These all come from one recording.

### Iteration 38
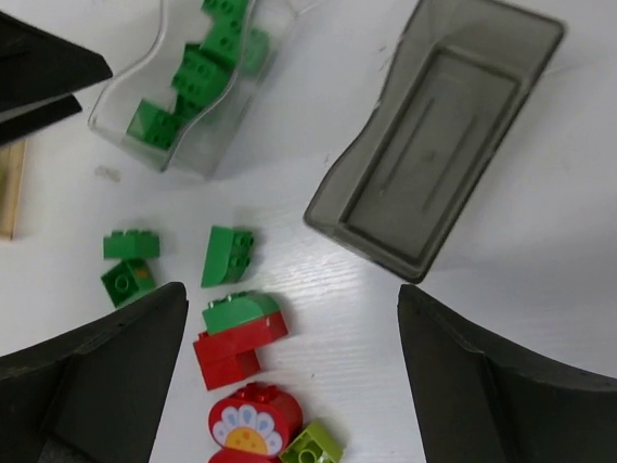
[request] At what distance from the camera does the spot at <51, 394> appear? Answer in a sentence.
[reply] From the look of it, the spot at <51, 394> is 72mm from the camera.

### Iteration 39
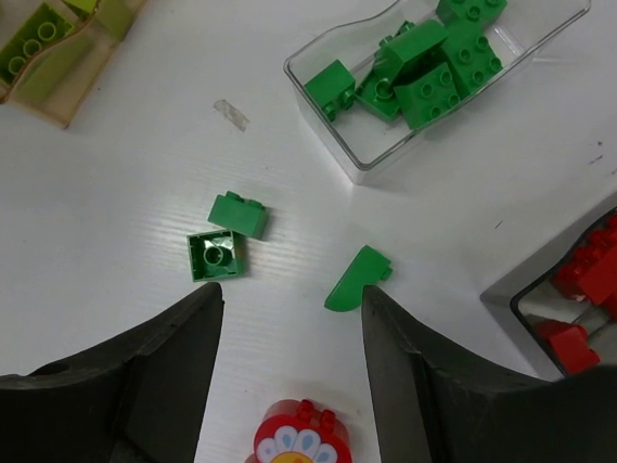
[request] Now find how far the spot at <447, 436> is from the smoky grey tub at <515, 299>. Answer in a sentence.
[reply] The Euclidean distance from the smoky grey tub at <515, 299> to the spot at <447, 436> measures 191mm.

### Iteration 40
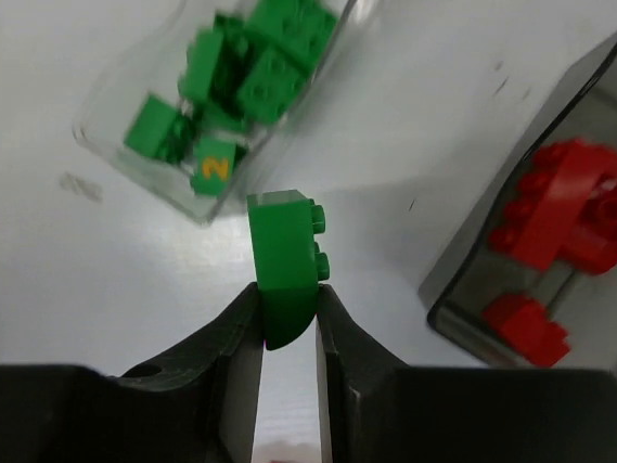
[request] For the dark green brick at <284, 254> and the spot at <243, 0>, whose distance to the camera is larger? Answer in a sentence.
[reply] Comparing how far the dark green brick at <284, 254> and the spot at <243, 0> are from the camera, the farther is the spot at <243, 0>.
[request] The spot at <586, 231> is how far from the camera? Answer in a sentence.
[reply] Along the camera's viewing axis, the spot at <586, 231> is 213mm out.
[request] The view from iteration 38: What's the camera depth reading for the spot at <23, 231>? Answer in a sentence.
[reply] The z-distance from the camera to the spot at <23, 231> is 412mm.

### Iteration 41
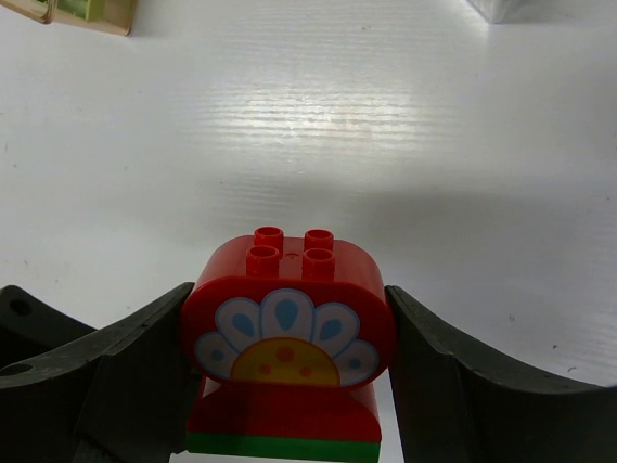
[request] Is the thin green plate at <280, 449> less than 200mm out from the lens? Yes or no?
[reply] yes
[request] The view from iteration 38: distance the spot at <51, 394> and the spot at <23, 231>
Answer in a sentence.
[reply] In the real scene, the spot at <51, 394> and the spot at <23, 231> are separated by 414mm, point to point.
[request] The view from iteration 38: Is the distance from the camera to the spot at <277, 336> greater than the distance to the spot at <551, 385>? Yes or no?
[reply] yes
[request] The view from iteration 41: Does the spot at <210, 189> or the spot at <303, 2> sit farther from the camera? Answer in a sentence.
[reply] Looking at the spot at <210, 189> and the spot at <303, 2>, the one further back is the spot at <210, 189>.
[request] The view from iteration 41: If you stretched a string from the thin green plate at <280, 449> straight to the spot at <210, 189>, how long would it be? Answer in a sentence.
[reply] The 3D distance between the thin green plate at <280, 449> and the spot at <210, 189> comes to 193mm.
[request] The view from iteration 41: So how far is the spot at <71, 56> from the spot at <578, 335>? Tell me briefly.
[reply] Straight-line distance, the spot at <71, 56> to the spot at <578, 335>: 372mm.
